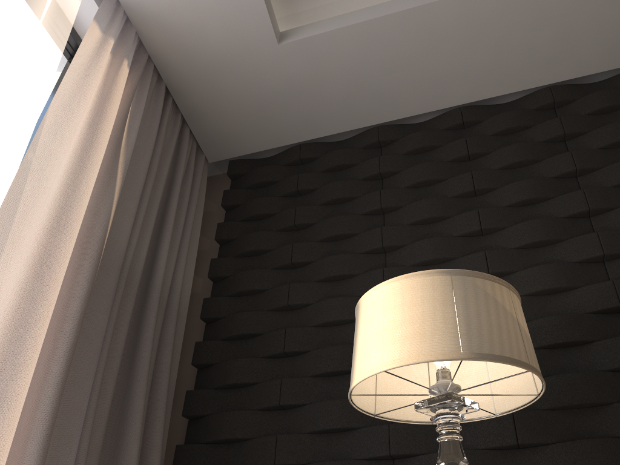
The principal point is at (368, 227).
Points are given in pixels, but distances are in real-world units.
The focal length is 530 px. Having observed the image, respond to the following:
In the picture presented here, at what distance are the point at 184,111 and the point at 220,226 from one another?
1.85 ft

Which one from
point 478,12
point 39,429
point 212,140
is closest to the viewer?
point 39,429

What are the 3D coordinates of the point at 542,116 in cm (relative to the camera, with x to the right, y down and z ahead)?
(76, -49, 234)

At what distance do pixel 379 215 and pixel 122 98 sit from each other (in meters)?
1.11

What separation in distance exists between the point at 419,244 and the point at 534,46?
0.97 metres

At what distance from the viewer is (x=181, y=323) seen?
7.33ft

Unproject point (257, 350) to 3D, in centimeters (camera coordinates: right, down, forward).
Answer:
(-43, 48, 208)

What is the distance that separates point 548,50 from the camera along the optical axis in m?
2.24

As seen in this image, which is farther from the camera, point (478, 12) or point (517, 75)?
point (517, 75)

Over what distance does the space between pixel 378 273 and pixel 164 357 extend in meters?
0.88

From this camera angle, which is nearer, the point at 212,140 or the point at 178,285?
the point at 178,285

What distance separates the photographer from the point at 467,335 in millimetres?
1124

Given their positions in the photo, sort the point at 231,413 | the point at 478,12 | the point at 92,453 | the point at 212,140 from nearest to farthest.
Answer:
the point at 92,453
the point at 231,413
the point at 478,12
the point at 212,140

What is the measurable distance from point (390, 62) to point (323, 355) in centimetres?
125

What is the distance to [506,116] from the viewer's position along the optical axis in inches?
92.5

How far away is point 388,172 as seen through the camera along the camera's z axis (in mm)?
2390

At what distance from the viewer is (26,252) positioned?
1469 mm

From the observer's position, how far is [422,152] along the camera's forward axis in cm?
243

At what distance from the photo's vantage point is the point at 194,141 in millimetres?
2649

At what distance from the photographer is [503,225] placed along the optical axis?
206cm

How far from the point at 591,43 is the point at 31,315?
2.23m

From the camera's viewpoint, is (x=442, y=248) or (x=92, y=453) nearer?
(x=92, y=453)

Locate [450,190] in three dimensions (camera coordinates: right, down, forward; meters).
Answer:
(0.35, -0.15, 2.24)
